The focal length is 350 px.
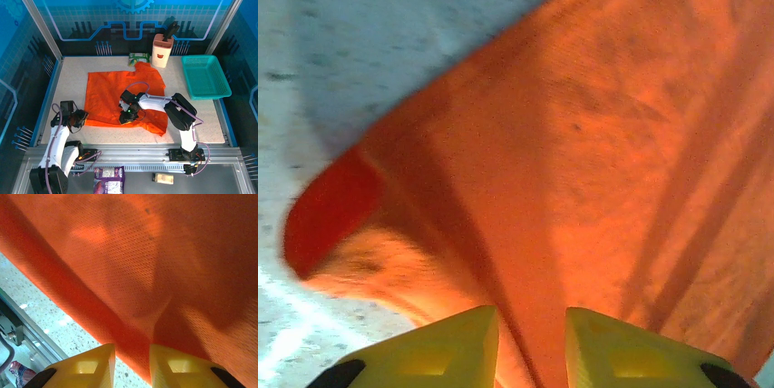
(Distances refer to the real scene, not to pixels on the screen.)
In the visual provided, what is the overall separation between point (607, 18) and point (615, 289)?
0.524ft

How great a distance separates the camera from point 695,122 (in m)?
0.213

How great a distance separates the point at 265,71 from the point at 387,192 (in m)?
0.049

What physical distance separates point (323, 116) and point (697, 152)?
211 mm

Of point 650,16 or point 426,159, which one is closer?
point 426,159

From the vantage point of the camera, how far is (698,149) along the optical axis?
224mm

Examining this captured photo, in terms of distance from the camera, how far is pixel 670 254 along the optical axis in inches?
9.83

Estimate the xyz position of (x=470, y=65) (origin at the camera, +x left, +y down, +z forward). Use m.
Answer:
(0.017, -0.047, 0.130)

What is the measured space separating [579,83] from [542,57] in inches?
0.91

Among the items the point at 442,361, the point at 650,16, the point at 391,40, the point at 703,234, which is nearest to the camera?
the point at 442,361

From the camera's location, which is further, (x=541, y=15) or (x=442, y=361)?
(x=541, y=15)

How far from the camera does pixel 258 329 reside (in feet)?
0.410

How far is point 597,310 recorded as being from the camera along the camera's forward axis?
227mm

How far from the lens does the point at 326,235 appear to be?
0.113 meters

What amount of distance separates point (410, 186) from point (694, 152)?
0.591 feet

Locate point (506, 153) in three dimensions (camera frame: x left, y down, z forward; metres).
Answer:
(0.004, -0.017, 0.151)

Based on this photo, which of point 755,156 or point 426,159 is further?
point 755,156

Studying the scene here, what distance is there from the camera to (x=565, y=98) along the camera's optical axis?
15.7 centimetres

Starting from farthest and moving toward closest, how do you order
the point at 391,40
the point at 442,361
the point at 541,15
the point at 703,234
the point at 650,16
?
1. the point at 703,234
2. the point at 650,16
3. the point at 541,15
4. the point at 391,40
5. the point at 442,361

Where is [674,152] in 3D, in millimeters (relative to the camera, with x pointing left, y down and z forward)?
(-97, -25, 212)

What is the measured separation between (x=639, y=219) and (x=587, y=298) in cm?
5.8

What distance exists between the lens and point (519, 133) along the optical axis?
15.1cm

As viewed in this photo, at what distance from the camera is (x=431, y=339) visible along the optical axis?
7.2 centimetres
